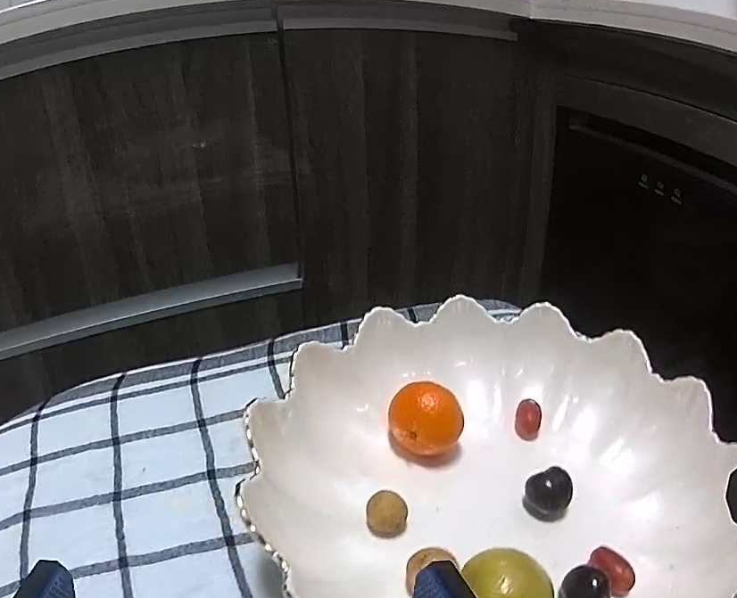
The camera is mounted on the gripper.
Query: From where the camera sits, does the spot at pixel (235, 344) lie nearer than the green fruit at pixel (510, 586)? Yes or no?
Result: no
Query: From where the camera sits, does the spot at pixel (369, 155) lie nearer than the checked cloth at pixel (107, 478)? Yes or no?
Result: no
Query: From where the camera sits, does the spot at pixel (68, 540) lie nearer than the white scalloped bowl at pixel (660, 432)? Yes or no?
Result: yes
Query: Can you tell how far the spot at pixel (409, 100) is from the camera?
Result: Its depth is about 70.8cm.
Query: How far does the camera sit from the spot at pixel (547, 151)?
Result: Roughly 80.8cm.
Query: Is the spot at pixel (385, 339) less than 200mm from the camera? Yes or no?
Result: no
